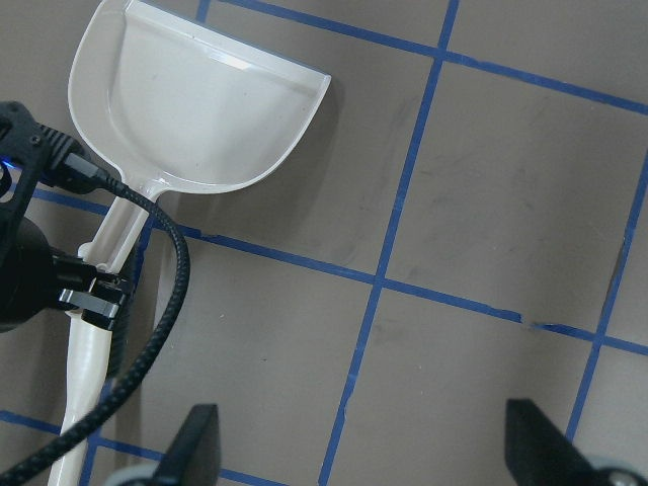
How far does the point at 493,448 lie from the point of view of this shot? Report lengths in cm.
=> 49.2
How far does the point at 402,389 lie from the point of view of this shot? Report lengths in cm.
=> 48.9
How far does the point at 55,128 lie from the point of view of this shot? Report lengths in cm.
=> 47.6
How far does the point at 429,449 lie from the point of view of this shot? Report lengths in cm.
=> 49.1
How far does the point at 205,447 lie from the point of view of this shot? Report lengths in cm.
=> 12.8
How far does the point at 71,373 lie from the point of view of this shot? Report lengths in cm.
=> 43.4
